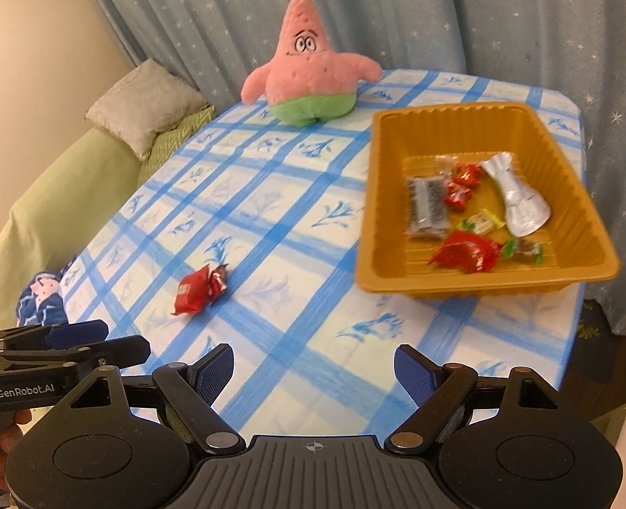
What is the depth value of the point at (477, 122)? A rough figure will do.
I'd estimate 34 cm.
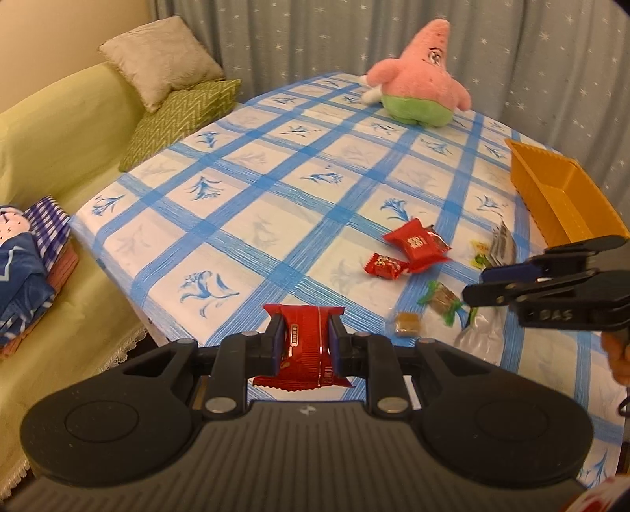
What is the depth value of the point at (110, 312)? A rough figure will do.
I'd estimate 74 cm.
